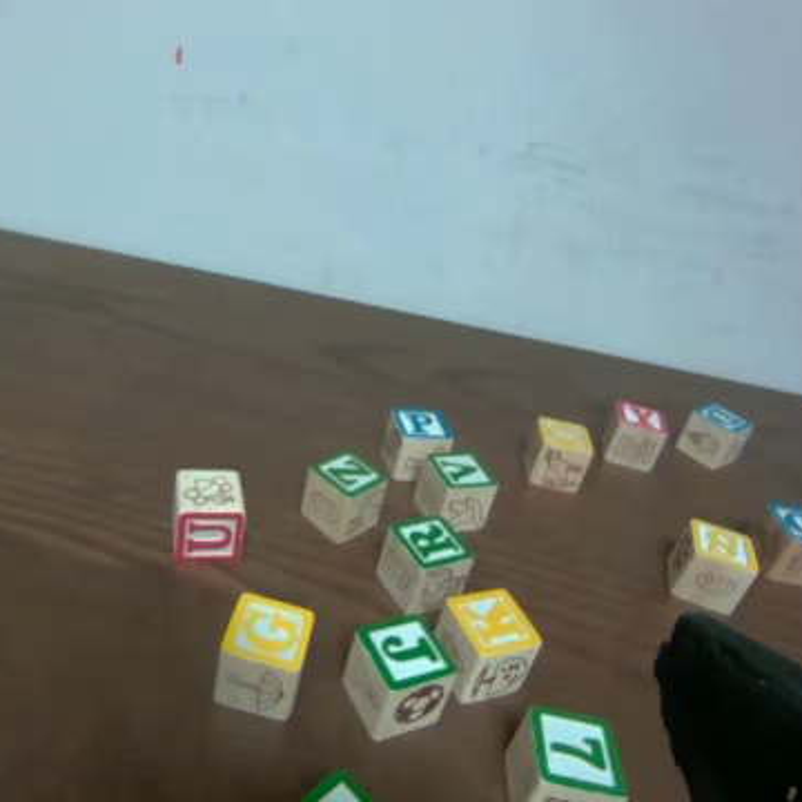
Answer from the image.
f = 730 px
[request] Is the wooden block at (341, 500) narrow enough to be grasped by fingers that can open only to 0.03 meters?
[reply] no
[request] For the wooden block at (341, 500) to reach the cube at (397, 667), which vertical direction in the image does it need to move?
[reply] down
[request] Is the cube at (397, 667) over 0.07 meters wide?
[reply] no
